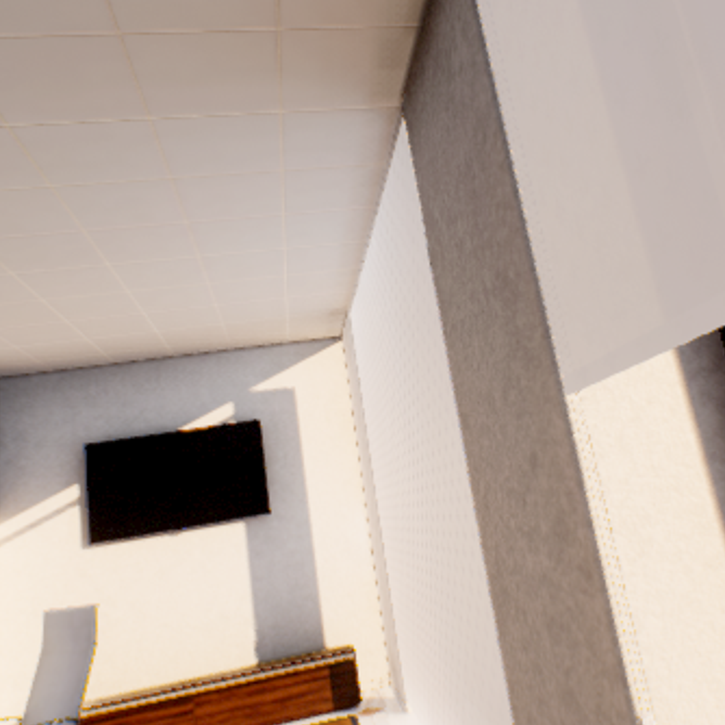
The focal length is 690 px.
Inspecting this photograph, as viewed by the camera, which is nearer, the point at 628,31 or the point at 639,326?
the point at 639,326

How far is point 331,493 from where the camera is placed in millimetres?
6306

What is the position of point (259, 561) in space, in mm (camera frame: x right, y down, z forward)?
(-838, 1647, 6145)

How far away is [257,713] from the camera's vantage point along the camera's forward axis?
5490 millimetres

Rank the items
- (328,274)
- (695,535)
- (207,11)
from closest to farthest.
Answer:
(695,535)
(207,11)
(328,274)

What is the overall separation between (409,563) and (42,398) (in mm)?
3440

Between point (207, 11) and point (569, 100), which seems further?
point (207, 11)

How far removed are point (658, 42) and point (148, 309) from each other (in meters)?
4.03

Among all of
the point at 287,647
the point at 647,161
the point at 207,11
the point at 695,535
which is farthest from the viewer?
the point at 287,647

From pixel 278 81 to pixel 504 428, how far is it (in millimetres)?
1537

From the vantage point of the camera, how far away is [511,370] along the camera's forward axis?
1894mm

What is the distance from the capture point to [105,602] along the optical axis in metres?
5.99

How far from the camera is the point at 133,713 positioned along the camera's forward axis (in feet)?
17.8

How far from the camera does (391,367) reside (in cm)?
566

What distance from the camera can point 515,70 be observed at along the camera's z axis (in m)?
1.74

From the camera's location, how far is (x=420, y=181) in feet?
8.74

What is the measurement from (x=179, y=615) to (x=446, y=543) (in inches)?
91.8

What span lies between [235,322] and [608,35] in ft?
13.8

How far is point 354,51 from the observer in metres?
2.42

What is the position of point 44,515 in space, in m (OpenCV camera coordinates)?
(-2.57, 1.22, 6.08)

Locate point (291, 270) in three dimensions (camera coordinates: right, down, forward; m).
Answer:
(-0.45, -0.63, 4.61)

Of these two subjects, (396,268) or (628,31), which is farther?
(396,268)

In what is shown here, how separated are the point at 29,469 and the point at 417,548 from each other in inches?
130
